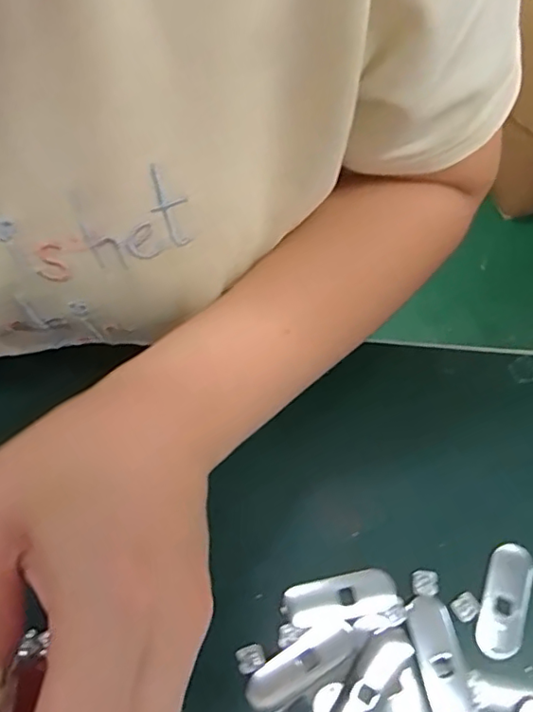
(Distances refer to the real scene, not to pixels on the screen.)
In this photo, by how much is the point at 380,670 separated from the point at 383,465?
0.302 feet

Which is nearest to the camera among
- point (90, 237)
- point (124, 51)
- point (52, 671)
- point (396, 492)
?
point (52, 671)

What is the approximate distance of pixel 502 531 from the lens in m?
0.269

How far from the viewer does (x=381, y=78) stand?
0.607 ft

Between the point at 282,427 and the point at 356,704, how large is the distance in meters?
0.128

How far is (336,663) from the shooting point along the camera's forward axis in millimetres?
242

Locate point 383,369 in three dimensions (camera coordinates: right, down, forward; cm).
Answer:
(6.4, 0.7, 30.2)

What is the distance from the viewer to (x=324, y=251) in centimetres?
25.3

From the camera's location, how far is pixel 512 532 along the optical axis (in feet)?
0.885

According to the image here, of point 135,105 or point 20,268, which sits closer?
point 135,105

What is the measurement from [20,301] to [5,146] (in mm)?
67

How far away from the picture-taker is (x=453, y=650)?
0.245 meters

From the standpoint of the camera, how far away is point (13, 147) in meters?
0.178

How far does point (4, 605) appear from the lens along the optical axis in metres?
0.144

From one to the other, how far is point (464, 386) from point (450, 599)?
0.362 feet

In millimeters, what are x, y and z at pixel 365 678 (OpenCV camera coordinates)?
(43, 140, 239)

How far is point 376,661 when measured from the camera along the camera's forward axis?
0.242m

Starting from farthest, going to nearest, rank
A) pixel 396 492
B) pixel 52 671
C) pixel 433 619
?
1. pixel 396 492
2. pixel 433 619
3. pixel 52 671

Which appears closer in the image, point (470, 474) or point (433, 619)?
point (433, 619)

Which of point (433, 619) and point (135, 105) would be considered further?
point (433, 619)

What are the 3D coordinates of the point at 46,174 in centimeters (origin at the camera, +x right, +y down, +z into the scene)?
(-7.1, -5.8, 18.3)

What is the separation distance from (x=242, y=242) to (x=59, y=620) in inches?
5.67
